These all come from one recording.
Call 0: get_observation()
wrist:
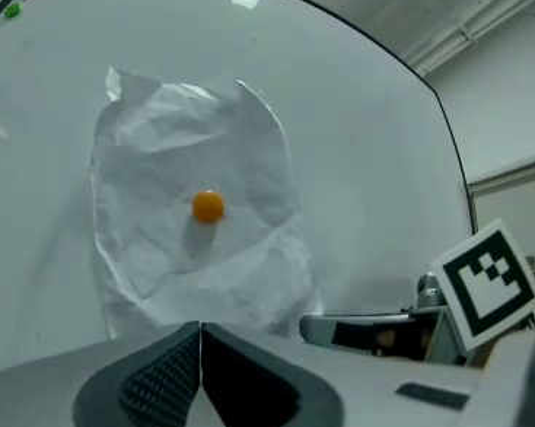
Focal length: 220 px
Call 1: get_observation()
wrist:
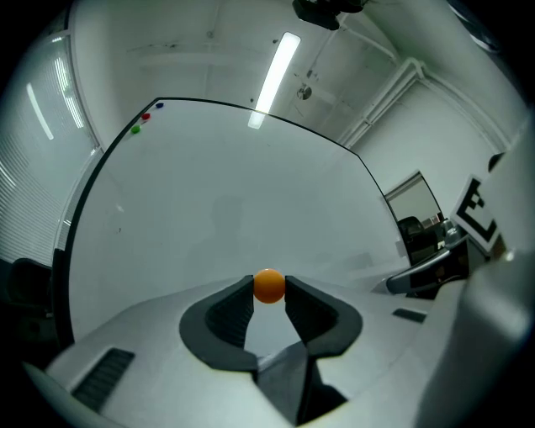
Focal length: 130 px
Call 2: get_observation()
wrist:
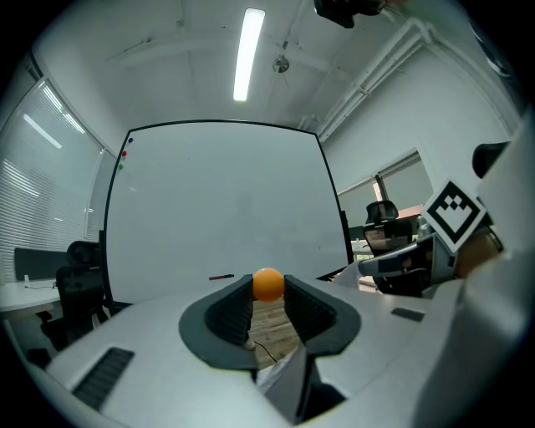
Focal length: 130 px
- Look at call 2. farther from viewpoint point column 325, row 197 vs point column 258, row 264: Point column 325, row 197
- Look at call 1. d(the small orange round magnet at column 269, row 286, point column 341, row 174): 517 millimetres
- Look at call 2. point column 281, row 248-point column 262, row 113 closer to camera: Point column 281, row 248
